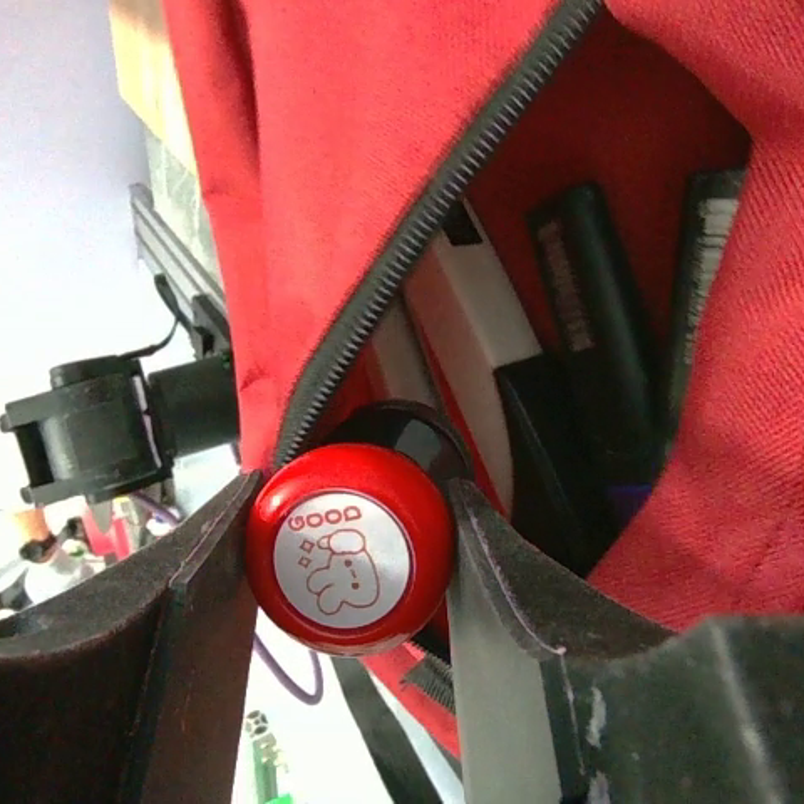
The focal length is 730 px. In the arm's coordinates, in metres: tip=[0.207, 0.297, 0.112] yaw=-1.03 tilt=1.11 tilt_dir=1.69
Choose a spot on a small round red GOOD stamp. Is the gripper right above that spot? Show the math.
Small round red GOOD stamp: pixel (347, 545)
Spot straight below the gripper: (605, 411)
Offset right in the picture ≈ 0.026 m (measured parallel to the ground, though from here the point appears left of the landing spot)
Offset up in the picture ≈ 0.010 m (measured parallel to the ground, though from here the point appears below the landing spot)
Picture right, in the arm's axes = (cos(yaw), sin(yaw)) = (cos(-1.03), sin(-1.03)) = (0.515, -0.857)
Picture up, in the arm's axes = (-sin(yaw), cos(yaw)) = (0.857, 0.515)
Move = offset right × picture right + offset up × picture up = 0.026 × (0.515, -0.857) + 0.010 × (0.857, 0.515) = (0.022, -0.017) m
Goal = tip + move = (0.207, 0.297) + (0.022, -0.017) = (0.229, 0.280) m
Length of the move = √(0.022² + (-0.017)²) = 0.028 m
Lined up (within 0.02 m)? 0.028 ≥ 0.02, so no
